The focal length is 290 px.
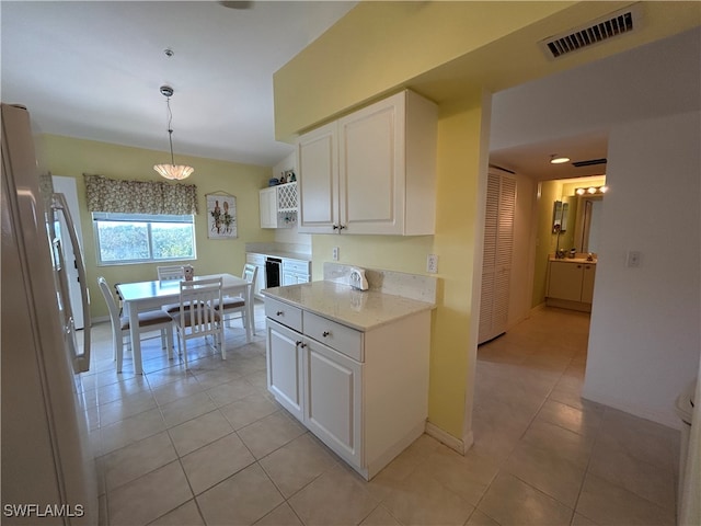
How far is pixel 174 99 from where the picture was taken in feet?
10.3

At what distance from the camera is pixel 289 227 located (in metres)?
5.24

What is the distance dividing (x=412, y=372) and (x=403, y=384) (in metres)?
0.10

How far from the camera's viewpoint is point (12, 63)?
2.50 meters

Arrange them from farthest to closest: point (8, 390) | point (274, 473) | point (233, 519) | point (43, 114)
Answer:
point (43, 114) → point (274, 473) → point (233, 519) → point (8, 390)

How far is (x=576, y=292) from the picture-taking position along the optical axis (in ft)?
15.4

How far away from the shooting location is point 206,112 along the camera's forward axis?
3479 mm

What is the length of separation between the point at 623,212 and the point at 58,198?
11.6 ft

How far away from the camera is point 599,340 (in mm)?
2289

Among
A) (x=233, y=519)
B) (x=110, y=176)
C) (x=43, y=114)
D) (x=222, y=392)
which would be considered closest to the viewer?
(x=233, y=519)

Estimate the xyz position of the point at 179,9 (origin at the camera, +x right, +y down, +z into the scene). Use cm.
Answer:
(-117, -173, 196)

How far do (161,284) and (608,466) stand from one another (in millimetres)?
4119

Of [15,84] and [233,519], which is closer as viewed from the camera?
[233,519]

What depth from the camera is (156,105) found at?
3.26 m

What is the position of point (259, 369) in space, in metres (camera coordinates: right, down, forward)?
(-0.91, 1.06, 2.85)

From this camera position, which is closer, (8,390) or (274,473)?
(8,390)

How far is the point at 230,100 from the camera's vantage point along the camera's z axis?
3.24 metres

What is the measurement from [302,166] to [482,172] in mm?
1288

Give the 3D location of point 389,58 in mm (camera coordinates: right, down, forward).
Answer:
(206, -1081, 1517)

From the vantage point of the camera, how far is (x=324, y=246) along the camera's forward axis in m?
2.62

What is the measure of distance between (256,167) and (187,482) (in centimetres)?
507

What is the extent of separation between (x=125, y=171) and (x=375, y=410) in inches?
192

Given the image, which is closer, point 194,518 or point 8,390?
point 8,390
